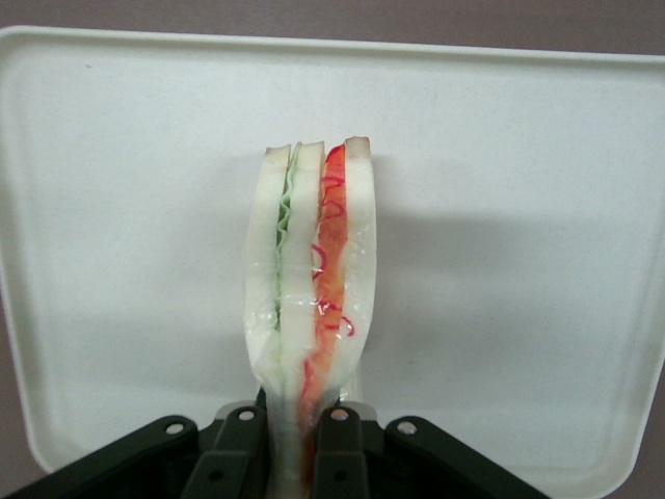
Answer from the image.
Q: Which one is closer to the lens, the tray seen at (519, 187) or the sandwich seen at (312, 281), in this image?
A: sandwich
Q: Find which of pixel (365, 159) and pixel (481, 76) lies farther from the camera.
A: pixel (481, 76)
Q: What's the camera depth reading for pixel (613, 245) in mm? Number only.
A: 227
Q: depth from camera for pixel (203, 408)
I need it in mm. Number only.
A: 256
